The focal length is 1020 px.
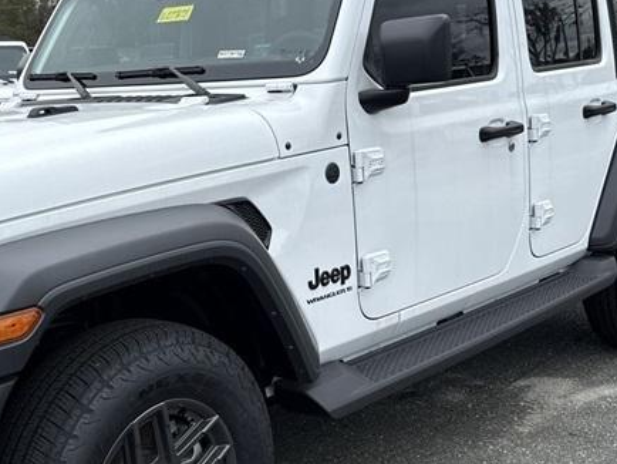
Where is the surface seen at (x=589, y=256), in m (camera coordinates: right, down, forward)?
(1.20, 0.11, 4.58)

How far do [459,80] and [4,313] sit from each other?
2074mm

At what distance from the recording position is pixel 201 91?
318 cm

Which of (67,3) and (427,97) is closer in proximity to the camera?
(427,97)

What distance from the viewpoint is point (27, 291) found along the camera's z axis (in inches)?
85.3

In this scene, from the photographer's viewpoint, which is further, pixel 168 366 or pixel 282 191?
pixel 282 191

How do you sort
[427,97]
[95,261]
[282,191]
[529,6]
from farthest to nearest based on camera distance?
[529,6] > [427,97] > [282,191] > [95,261]

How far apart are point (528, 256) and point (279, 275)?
5.24ft

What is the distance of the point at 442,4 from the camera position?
363cm

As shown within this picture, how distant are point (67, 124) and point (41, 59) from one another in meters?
1.24

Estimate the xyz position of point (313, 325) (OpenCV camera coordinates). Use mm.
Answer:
(11, 274, 3015)

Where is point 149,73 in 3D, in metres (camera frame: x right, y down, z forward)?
(-0.55, -0.55, 3.48)

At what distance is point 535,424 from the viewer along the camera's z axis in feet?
13.7

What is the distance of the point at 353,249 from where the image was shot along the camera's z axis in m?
3.16

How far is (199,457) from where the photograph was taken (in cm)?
266

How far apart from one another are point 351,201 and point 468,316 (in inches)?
35.0

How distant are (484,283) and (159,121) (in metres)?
1.53

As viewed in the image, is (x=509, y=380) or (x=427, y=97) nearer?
(x=427, y=97)

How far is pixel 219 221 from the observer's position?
2599 millimetres

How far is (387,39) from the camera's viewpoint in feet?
9.75

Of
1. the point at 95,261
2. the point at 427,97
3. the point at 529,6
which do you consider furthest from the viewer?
the point at 529,6

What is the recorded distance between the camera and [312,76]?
3.12 meters

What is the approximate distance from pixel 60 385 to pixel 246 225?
0.69m
